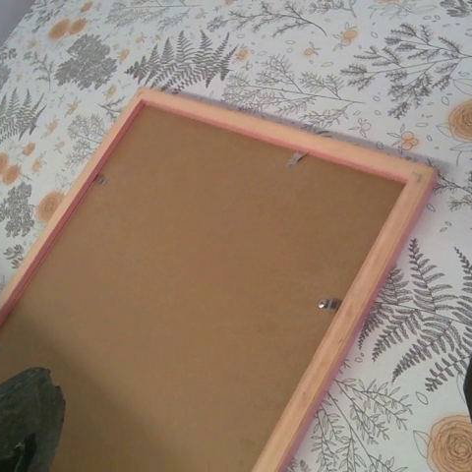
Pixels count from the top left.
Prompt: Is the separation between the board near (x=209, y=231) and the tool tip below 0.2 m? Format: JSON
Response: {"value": false}

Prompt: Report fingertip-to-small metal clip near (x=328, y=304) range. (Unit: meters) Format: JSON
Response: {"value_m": 0.222}

